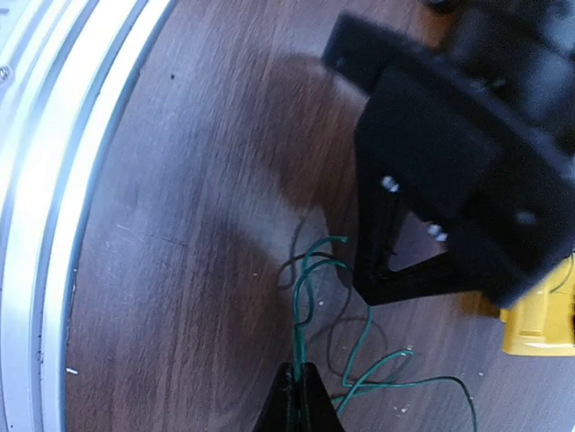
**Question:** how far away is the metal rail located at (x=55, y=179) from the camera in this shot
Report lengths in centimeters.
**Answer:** 11.2 cm.

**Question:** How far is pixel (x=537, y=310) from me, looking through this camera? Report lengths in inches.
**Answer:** 5.5 in.

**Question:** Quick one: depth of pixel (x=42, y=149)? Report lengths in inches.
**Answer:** 4.3 in.

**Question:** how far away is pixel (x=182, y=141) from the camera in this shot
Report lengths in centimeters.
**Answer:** 12.9 cm.

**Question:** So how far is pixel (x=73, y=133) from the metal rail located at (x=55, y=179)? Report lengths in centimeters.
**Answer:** 2.3 cm.

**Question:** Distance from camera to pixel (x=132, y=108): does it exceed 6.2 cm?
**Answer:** Yep.

